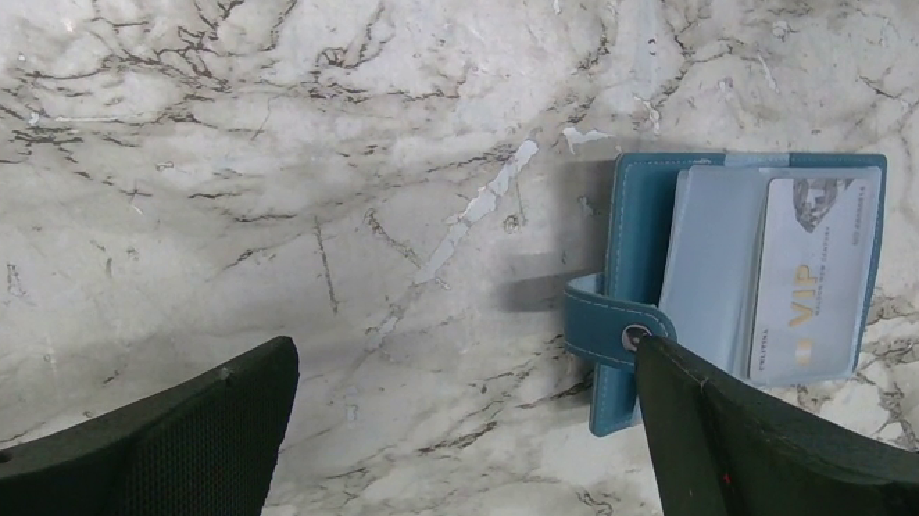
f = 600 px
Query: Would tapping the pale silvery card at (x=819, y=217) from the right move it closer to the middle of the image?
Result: yes
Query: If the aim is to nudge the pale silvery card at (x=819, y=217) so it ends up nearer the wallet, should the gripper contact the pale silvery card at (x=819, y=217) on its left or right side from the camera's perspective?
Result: right
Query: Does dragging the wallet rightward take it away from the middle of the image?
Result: yes
